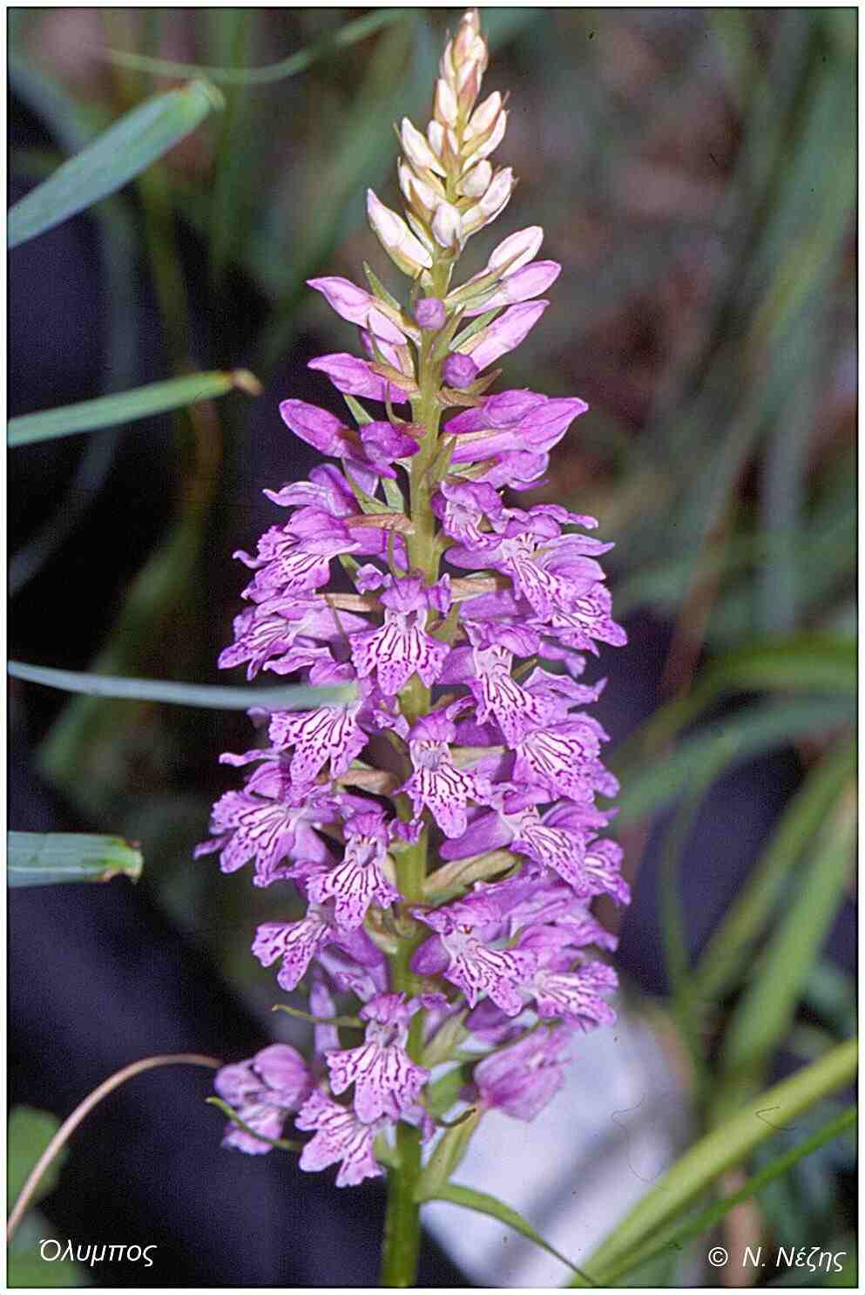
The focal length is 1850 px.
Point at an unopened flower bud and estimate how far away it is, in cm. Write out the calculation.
Location: (519, 287)
Edges: (466, 316), (558, 264)
Size in the image = sqrt((558 - 466)^2 + (316 - 264)^2) = 106 px
Physical size: about 1.1 cm
Depth = focal length * physical size / size in the image = 1850 * 1.1 / 106 = 19.2 cm
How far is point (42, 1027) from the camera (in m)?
0.246
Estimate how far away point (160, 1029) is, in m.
0.247
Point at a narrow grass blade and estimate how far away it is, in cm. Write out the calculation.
Location: (184, 692)
Edges: (10, 674), (353, 700)
Size in the image = sqrt((353 - 10)^2 + (700 - 674)^2) = 344 px
Physical size: about 3.6 cm
Depth = focal length * physical size / size in the image = 1850 * 3.6 / 344 = 19.4 cm
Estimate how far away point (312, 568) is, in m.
0.189
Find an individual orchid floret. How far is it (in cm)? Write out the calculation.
Location: (268, 825)
Edges: (194, 852), (334, 801)
Size in the image = sqrt((334 - 194)^2 + (852 - 801)^2) = 149 px
Physical size: about 1.6 cm
Depth = focal length * physical size / size in the image = 1850 * 1.6 / 149 = 19.9 cm
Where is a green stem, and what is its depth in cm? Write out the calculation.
Location: (413, 861)
Edges: (398, 1281), (436, 271)
Size in the image = sqrt((436 - 398)^2 + (1281 - 271)^2) = 1011 px
Physical size: about 10.7 cm
Depth = focal length * physical size / size in the image = 1850 * 10.7 / 1011 = 19.6 cm
